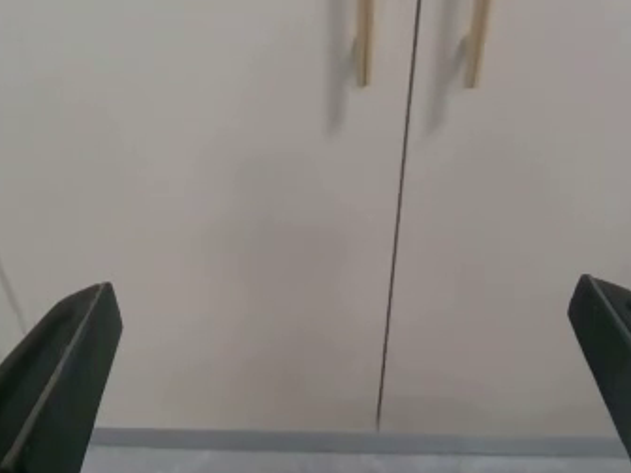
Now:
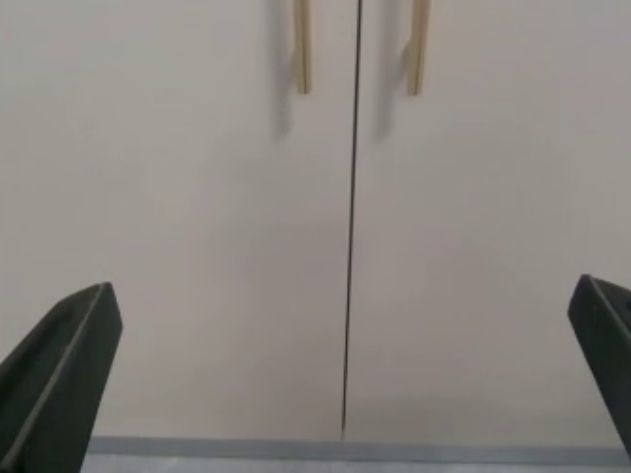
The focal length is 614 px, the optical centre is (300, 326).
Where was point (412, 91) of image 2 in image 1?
[468, 84]
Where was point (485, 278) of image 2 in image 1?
[527, 270]
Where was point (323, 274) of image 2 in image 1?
[368, 267]
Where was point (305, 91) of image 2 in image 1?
[363, 83]
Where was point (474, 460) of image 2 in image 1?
[502, 453]
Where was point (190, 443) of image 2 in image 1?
[222, 437]
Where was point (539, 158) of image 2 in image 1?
[588, 151]
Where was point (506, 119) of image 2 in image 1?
[557, 112]
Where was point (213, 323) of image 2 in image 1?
[256, 316]
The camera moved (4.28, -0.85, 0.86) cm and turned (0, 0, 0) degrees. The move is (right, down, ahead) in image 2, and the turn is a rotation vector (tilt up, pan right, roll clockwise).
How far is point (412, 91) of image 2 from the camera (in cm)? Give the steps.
Match in image 1: (468, 84)
Lens distortion: small
Corrected for the turn = (468, 84) rotated by (0, 0, 0) degrees = (468, 84)
Shift in x = 468 - 412 = 56 px
Pixels from centre = 468 - 300 = 168 px
Depth = (focal length * move right - pixels from centre * move ahead) / shift = (614 * 4.28 - 168 * 0.86) / 56 = (2627.92 - 144.48) / 56 = 2483.44 / 56 = 44.3 cm
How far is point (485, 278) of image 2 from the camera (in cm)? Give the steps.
Match in image 1: (527, 270)
Lens distortion: small
Corrected for the turn = (527, 270) rotated by (0, 0, 0) degrees = (527, 270)
Shift in x = 527 - 485 = 42 px
Pixels from centre = 527 - 300 = 227 px
Depth = (focal length * move right - pixels from centre * move ahead) / shift = (614 * 4.28 - 227 * 0.86) / 42 = (2627.92 - 195.22) / 42 = 2432.7 / 42 = 57.9 cm
